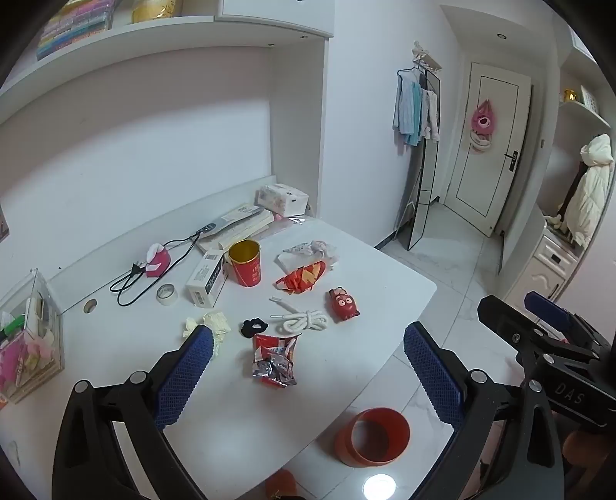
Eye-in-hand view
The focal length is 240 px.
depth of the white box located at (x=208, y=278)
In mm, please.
421 mm.

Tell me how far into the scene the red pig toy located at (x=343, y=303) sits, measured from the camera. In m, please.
0.421 m.

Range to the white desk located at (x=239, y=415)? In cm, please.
28.9 cm.

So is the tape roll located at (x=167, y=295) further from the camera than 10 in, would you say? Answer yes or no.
Yes.

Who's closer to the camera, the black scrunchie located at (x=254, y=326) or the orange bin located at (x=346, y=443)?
The black scrunchie.

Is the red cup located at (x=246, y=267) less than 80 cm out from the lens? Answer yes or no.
Yes.

